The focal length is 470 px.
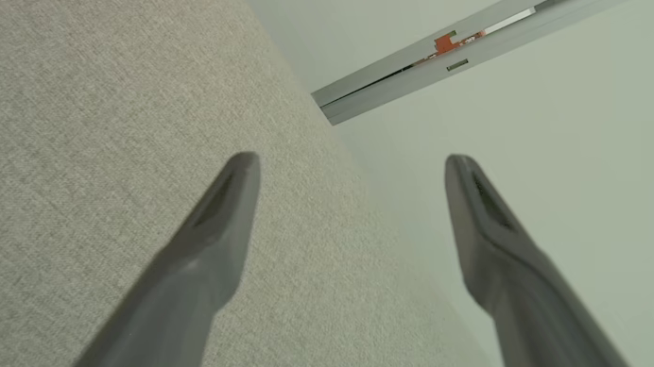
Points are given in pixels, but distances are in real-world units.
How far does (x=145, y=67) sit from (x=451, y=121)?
61.0 centimetres

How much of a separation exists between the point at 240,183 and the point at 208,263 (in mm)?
21

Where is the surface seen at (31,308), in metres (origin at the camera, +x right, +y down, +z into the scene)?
(-0.105, 0.045, 0.169)

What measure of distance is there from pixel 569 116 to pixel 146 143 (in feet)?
2.327

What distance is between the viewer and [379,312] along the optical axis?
1.358ft

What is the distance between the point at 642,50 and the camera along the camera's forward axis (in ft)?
2.162

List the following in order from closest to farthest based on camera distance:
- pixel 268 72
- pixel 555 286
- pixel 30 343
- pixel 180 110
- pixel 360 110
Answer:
pixel 555 286, pixel 30 343, pixel 180 110, pixel 268 72, pixel 360 110

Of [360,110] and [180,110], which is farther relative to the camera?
[360,110]

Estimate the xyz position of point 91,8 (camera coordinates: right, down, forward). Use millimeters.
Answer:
(-121, -90, 231)

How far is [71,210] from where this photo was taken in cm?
19.1

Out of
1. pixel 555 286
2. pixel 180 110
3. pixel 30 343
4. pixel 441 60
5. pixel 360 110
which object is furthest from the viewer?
pixel 360 110

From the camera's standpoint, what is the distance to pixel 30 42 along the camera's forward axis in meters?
0.196

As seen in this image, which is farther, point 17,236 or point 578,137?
point 578,137

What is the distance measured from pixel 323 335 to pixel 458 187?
249mm

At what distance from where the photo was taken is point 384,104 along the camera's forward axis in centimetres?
77.3

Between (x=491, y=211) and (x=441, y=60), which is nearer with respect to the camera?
(x=491, y=211)

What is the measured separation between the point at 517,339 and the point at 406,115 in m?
0.731

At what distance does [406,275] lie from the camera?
0.529 m

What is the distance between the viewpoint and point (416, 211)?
2.949 feet

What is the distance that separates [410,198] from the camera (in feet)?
2.899

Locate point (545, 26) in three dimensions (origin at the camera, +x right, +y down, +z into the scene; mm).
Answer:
(328, -235, 661)

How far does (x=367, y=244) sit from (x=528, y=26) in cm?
45.4

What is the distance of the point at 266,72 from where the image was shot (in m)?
0.384
